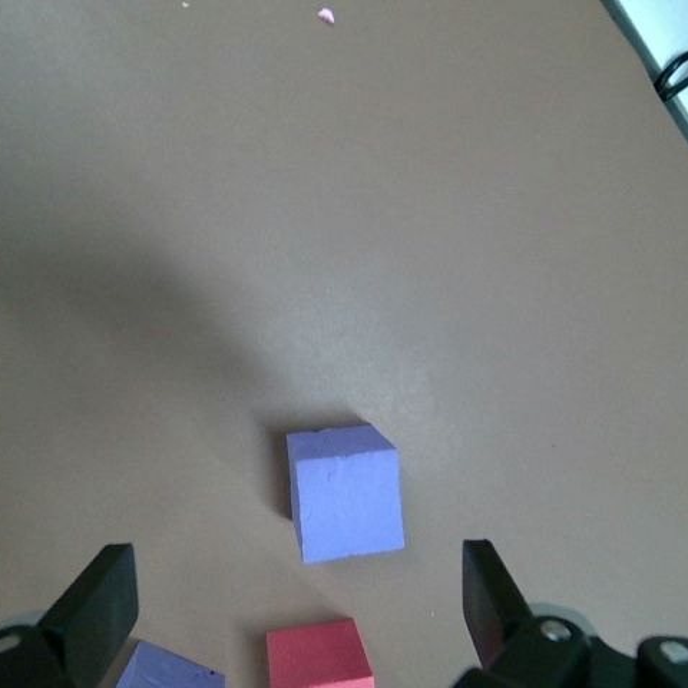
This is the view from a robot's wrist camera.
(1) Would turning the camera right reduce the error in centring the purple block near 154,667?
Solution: no
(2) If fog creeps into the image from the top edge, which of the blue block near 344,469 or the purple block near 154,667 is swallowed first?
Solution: the blue block
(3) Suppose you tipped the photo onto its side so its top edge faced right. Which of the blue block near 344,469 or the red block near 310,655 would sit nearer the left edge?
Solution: the red block
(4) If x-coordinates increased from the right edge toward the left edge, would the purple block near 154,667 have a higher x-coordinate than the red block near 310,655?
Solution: yes
